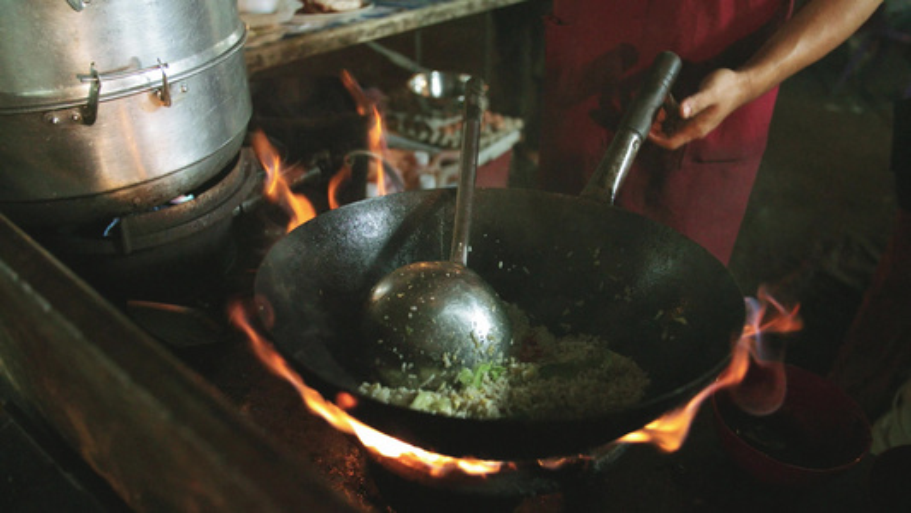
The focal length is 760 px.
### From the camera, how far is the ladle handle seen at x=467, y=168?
63.6 centimetres

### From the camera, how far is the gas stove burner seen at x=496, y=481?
56.7 centimetres

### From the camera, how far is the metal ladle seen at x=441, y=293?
58.3 centimetres

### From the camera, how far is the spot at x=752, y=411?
66.5 centimetres

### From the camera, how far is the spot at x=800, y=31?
74.7 centimetres

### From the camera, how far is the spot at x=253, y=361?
69.7 centimetres

